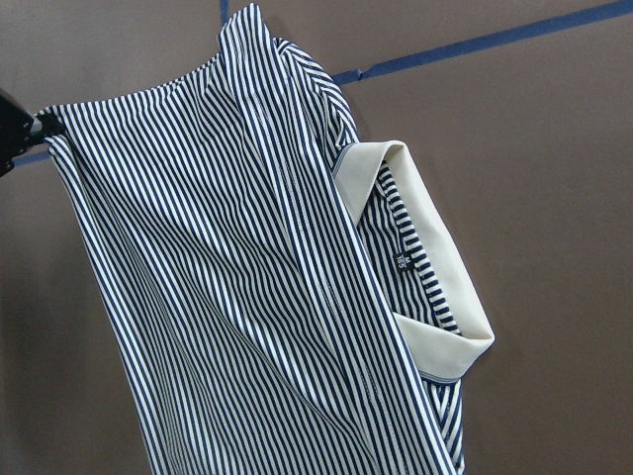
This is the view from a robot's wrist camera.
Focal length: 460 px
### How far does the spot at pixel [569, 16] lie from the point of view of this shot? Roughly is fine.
Approximately 31 centimetres.

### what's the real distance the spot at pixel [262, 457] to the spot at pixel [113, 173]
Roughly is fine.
Looks like 26 centimetres.

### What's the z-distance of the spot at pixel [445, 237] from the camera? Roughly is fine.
32 centimetres.

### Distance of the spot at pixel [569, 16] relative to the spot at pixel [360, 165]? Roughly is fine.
Looks like 17 centimetres.

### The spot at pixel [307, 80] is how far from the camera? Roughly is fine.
Looks like 35 centimetres.

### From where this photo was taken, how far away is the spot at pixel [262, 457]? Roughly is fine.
It's 33 centimetres away.

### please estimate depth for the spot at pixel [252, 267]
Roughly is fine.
Estimated at 35 centimetres.

